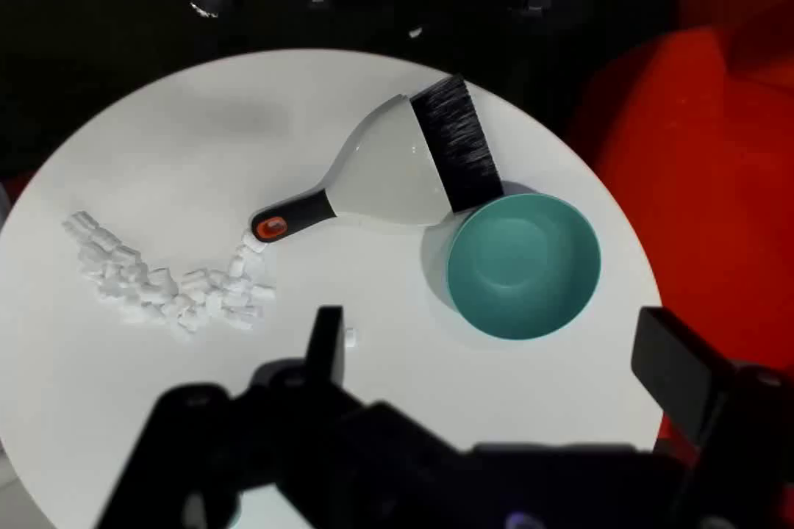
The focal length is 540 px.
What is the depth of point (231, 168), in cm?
62.4
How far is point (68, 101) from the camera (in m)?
1.318
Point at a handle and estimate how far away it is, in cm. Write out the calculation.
Pixel: (292, 215)
Opposite edges: (252, 232), (328, 201)
Span in the image = √((328 - 252)² + (232 - 201)²) = 82 px
Real span ≈ 9.8 cm
Distance = focal length × real span / span in the image = 540 × 9.8 / 82 = 64.5 cm
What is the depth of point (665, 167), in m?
0.873
